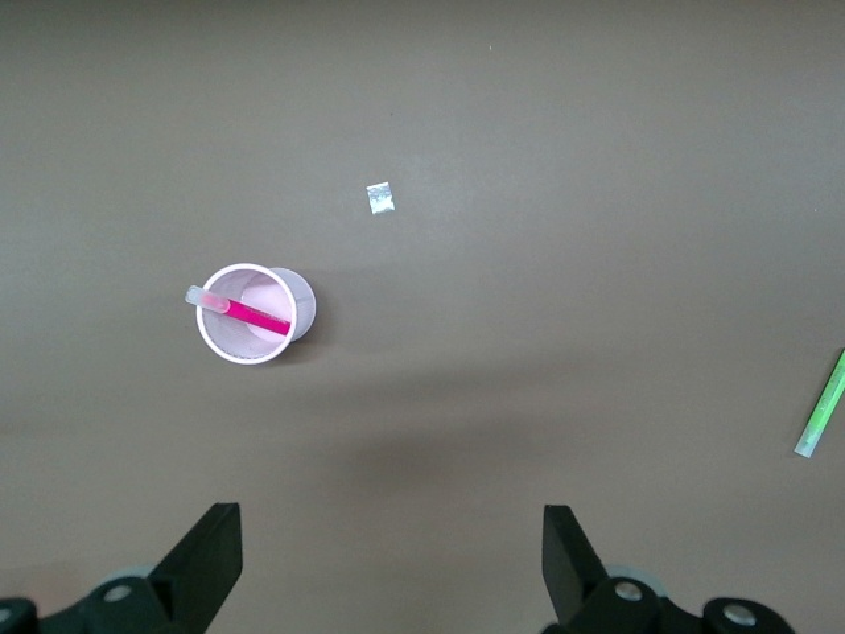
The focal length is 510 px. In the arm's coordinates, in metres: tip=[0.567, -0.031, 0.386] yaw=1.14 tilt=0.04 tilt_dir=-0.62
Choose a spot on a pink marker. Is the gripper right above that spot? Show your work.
Pink marker: at (198, 296)
Going straight down, the gripper lands at: (419, 335)
Error right in the picture ≈ -0.186 m
Error up in the picture ≈ 0.054 m
Picture right, in the arm's axes = (cos(yaw), sin(yaw)) = (cos(1.14), sin(1.14)) = (0.418, 0.909)
Picture up, in the arm's axes = (-sin(yaw), cos(yaw)) = (-0.909, 0.418)
Move = error right · picture right + error up · picture up = -0.186 · (0.418, 0.909) + 0.054 · (-0.909, 0.418) = (-0.127, -0.147) m
Target = tip + move = (0.567, -0.031) + (-0.127, -0.147) = (0.440, -0.178) m
Distance to move = √((-0.127)² + (-0.147)²) = 0.194 m
Lined up (within 0.02 m)? 0.194 ≥ 0.02, so no
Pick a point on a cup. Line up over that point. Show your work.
Cup: at (239, 349)
Going straight down, the gripper lands at: (419, 335)
Error right in the picture ≈ -0.167 m
Error up in the picture ≈ 0.002 m
Picture right, in the arm's axes = (cos(yaw), sin(yaw)) = (cos(1.14), sin(1.14)) = (0.418, 0.909)
Picture up, in the arm's axes = (-sin(yaw), cos(yaw)) = (-0.909, 0.418)
Move = error right · picture right + error up · picture up = -0.167 · (0.418, 0.909) + 0.002 · (-0.909, 0.418) = (-0.072, -0.151) m
Target = tip + move = (0.567, -0.031) + (-0.072, -0.151) = (0.495, -0.182) m
Distance to move = √((-0.072)² + (-0.151)²) = 0.167 m
Lined up to begin with (within 0.02 m)? 0.167 ≥ 0.02, so no
